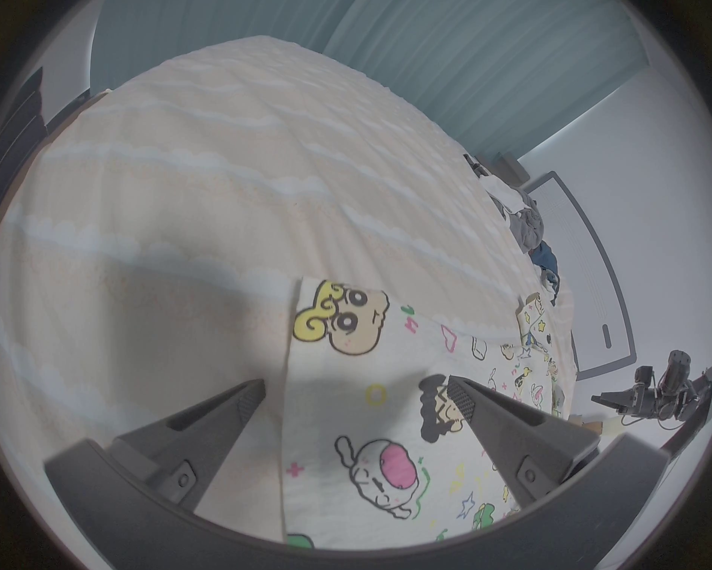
### What is the Euclidean distance between point 362,210 and point 514,189? I need it in inches.
30.6 inches

### Tell me how much more distant point 514,189 is than point 451,318. I need it in inches.
15.7 inches

### If I'm looking through this camera, how far away is point 350,395? I need it in inches.
3.2 inches

### How much distance lies between point 262,120 and point 350,395, point to point? I need it in inches.
9.3 inches

### How far away does point 262,120 sit from the point where this was shot? I need it in inches.
5.6 inches

